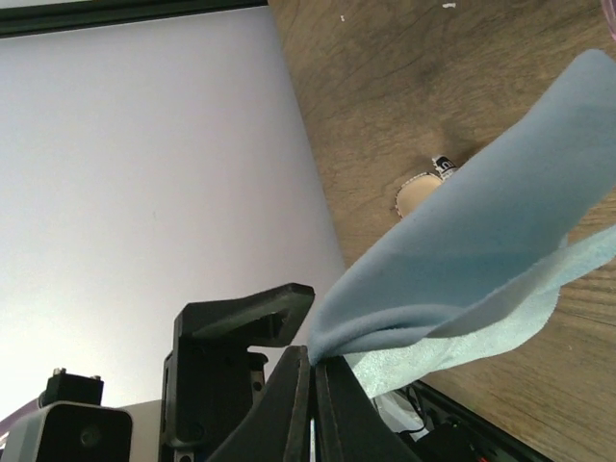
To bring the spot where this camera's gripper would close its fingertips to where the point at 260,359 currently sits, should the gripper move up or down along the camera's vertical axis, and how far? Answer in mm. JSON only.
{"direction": "down", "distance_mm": 47}

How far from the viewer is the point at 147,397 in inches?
25.64

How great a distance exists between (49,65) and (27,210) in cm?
23.6

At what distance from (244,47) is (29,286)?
55.8 centimetres

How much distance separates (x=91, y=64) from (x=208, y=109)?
199mm

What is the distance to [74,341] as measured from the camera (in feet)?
2.003

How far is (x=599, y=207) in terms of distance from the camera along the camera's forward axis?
0.880 feet

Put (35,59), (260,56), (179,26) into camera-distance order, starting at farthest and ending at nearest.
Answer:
1. (260,56)
2. (179,26)
3. (35,59)

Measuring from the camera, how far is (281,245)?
2.423 feet

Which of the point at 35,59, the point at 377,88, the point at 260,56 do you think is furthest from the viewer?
the point at 260,56

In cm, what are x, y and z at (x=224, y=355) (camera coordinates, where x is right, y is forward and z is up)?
(-4.7, 21.7, -7.2)

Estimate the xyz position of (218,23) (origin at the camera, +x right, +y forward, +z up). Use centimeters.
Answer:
(-16.3, 69.7, 38.8)

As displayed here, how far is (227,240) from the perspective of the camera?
2.301 feet

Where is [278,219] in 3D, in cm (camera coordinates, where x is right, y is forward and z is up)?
(-5.4, 73.6, 2.2)

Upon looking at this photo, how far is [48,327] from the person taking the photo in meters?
0.598

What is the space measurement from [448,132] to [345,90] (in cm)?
20.1

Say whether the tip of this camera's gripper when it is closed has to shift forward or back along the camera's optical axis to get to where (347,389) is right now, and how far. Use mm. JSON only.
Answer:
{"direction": "back", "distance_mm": 26}

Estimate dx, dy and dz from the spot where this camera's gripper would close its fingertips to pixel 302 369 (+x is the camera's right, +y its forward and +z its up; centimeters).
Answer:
(-0.2, -1.5, 0.5)

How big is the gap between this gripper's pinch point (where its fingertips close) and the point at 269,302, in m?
0.086

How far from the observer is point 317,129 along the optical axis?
650 mm

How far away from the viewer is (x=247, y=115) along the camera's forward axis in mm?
715

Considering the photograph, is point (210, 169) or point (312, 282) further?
point (312, 282)

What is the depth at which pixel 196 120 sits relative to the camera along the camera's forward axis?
683mm

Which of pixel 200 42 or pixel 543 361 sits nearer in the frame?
pixel 543 361

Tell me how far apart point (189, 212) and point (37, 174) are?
242 millimetres

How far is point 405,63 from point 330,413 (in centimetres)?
41.0

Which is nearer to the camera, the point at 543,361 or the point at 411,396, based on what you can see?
the point at 543,361
